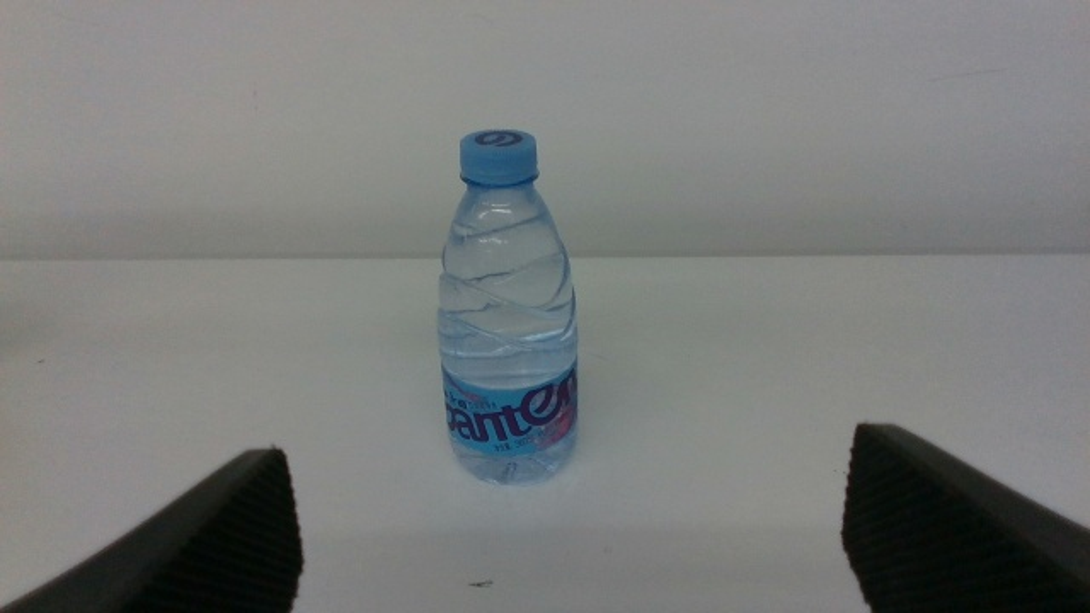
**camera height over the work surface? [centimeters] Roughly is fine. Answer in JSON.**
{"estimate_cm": 26}

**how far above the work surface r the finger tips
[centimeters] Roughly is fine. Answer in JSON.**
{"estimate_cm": 17}

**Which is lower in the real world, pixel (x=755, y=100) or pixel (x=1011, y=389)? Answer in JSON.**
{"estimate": "pixel (x=1011, y=389)"}

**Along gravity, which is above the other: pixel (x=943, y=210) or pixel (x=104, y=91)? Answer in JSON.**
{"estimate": "pixel (x=104, y=91)"}

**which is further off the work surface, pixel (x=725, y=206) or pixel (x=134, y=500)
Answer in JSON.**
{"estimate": "pixel (x=725, y=206)"}

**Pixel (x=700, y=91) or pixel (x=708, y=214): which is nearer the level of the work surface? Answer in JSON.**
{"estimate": "pixel (x=708, y=214)"}

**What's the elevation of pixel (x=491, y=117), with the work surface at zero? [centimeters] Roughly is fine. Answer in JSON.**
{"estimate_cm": 10}

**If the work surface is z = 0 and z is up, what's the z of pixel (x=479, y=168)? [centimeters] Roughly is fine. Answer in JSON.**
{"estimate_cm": 16}

